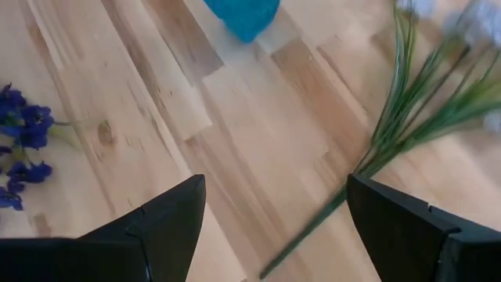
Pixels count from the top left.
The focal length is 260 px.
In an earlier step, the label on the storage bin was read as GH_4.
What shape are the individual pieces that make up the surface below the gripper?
They are long, narrow rectangles.
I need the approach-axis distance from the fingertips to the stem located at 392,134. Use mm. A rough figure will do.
around 126 mm
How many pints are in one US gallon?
There are 8 pints in one US gallon.
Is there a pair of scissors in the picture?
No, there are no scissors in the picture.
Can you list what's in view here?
I can see dark blue flowers, a green-stemmed bunch with pale blooms, part of a teal object, a wooden surface and two black gripper fingers.
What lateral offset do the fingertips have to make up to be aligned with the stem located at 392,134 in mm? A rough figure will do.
right 115 mm
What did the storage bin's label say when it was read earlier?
The storage bin's label said GH_4.
